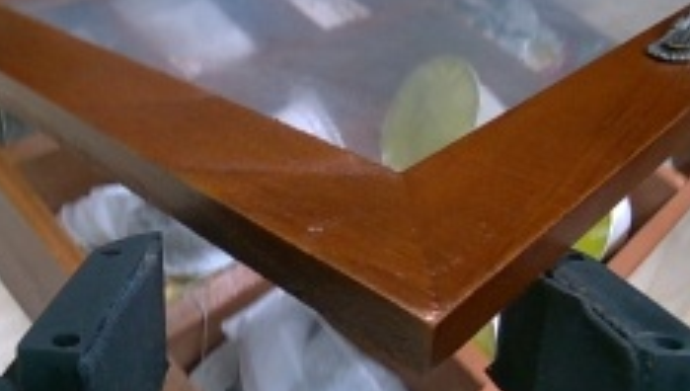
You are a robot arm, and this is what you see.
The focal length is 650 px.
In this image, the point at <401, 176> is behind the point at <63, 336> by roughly 0.024 m.
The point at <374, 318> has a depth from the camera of 0.073 m.
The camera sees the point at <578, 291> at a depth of 0.084 m.
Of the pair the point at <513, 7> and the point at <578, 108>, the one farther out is the point at <513, 7>.
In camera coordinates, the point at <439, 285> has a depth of 0.073 m.
